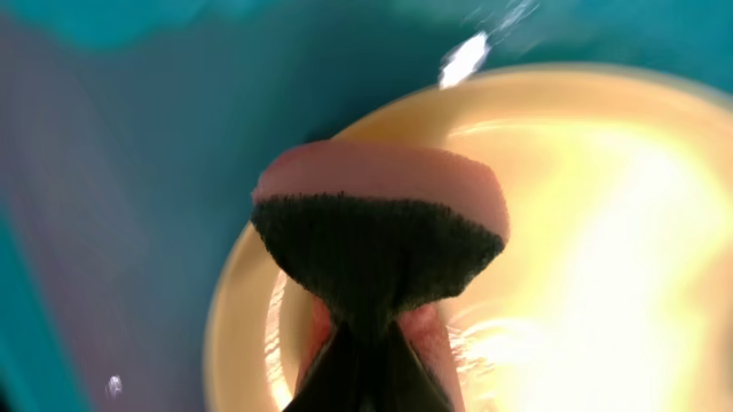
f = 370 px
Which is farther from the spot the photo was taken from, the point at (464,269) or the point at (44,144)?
point at (44,144)
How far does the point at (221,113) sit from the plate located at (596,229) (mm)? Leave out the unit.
126
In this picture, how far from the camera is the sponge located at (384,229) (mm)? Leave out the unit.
83
